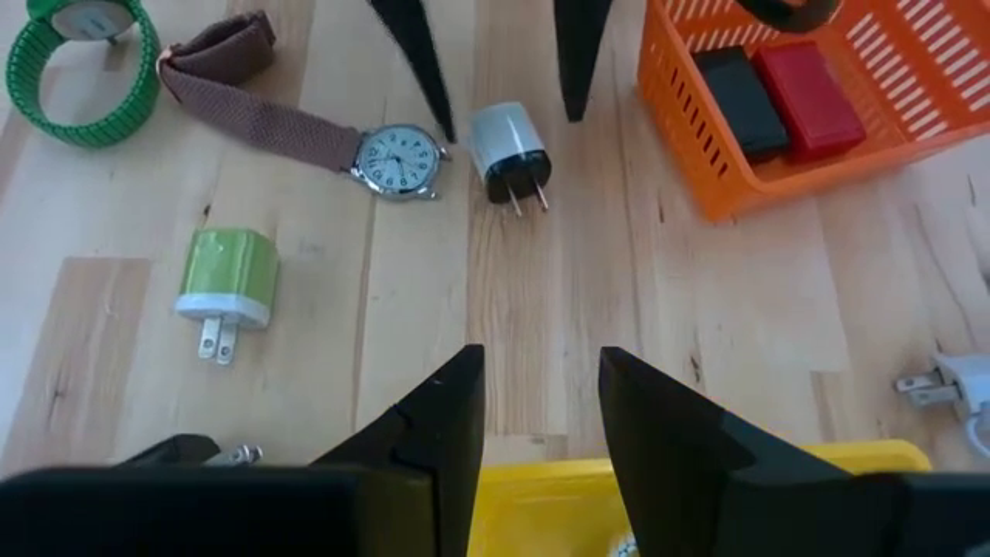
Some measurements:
Q: To find the brown watch at (x=317, y=138) in a copy of this photo flipped top-to-bottom, should you look on the right or left? Answer in JSON.
A: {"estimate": "left"}
Q: Want the green plug at (x=228, y=277) farther from the image centre? Push it from which side, left or right? Answer in JSON.
A: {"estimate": "right"}
Q: Scanning the photo from top to bottom, do you reach the brown watch at (x=317, y=138) after the green plug at (x=228, y=277)? Answer in JSON.
A: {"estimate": "no"}
Q: From the wrist camera's view, on which side of the gripper, left or right, could another object sit without sharing the green plug at (x=228, y=277)'s side? Answer in JSON.
A: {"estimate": "right"}
